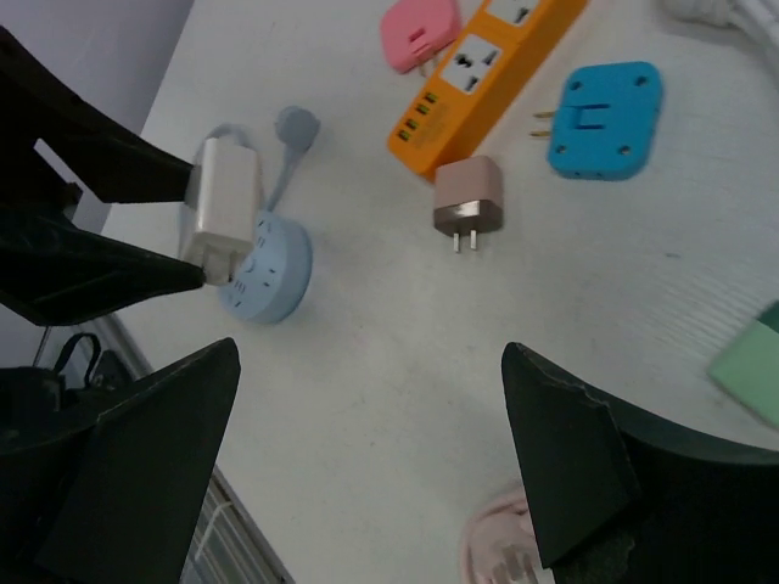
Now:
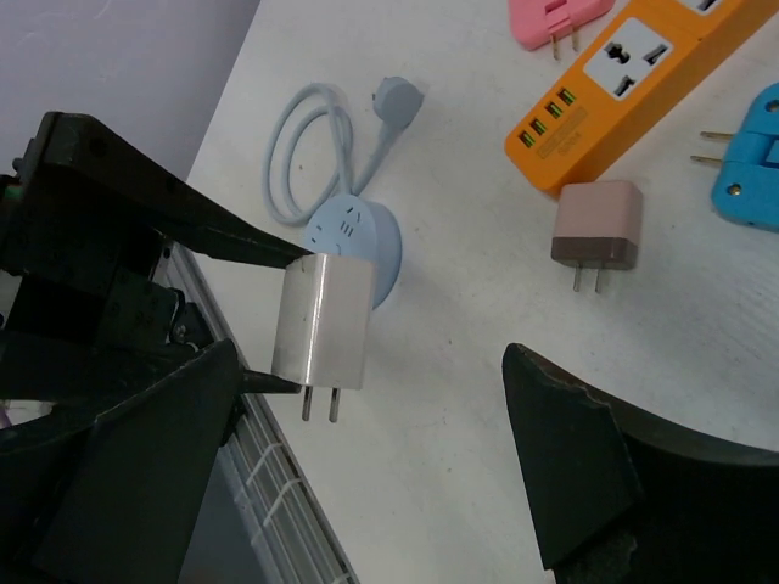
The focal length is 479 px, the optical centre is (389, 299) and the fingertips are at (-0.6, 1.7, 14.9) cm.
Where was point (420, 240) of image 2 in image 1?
[327, 243]
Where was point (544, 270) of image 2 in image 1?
[432, 245]
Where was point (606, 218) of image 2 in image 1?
[472, 185]
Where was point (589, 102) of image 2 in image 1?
[448, 99]
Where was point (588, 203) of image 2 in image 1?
[457, 177]
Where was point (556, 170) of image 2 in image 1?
[429, 155]
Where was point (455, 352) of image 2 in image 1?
[366, 334]
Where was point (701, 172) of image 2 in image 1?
[538, 144]
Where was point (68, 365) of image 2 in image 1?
out of view
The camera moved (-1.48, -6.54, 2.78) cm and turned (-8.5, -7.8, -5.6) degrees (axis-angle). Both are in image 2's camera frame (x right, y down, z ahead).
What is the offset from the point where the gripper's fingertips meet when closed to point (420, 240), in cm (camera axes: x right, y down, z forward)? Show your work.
Same point in image 1: (327, 243)
Lens distortion: small
Corrected for the turn = (327, 243) rotated by (8.5, 7.8, 5.6) degrees = (401, 167)
Parallax in y = 167 − 240 = -73 px
Pixels from centre = 167 − 299 = -132 px
Depth = (focal length × move down − pixels from centre × move ahead) ÷ parallax = (479 × (-6.54) − (-132) × 2.78) ÷ (-73) = (-3132.66 − (-366.96)) ÷ (-73) = -2765.7 ÷ (-73) = 37.9 cm
Right of the camera = (x − centre x) × depth ÷ focal length = (420 − 389) × 37.9 ÷ 479 = 2.5 cm
Down from the camera = (y − centre y) × depth ÷ focal length = (240 − 299) × 37.9 ÷ 479 = -4.7 cm
Offset = (right, down, depth) − fingertips = (2.5, -4.7, 37.9) − (-0.6, 1.7, 14.9) = (3.1, -6.4, 23.0) cm
Between the fingers? no
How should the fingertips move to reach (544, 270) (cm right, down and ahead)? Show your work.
Same point in image 1: (432, 245)
Lens distortion: small
Corrected for the turn = (432, 245) rotated by (8.5, 7.8, 5.6) degrees = (510, 177)
Parallax in y = 177 − 270 = -93 px
Pixels from centre = 177 − 299 = -122 px
Depth = (focal length × move down − pixels from centre × move ahead) ÷ parallax = (479 × (-6.54) − (-122) × 2.78) ÷ (-93) = (-3132.66 − (-339.16)) ÷ (-93) = -2793.5 ÷ (-93) = 30.0 cm
Right of the camera = (x − centre x) × depth ÷ focal length = (544 − 389) × 30.0 ÷ 479 = 9.7 cm
Down from the camera = (y − centre y) × depth ÷ focal length = (270 − 299) × 30.0 ÷ 479 = -1.8 cm
Offset = (right, down, depth) − fingertips = (9.7, -1.8, 30.0) − (-0.6, 1.7, 14.9) = (10.3, -3.5, 15.1) cm
Between the fingers? no
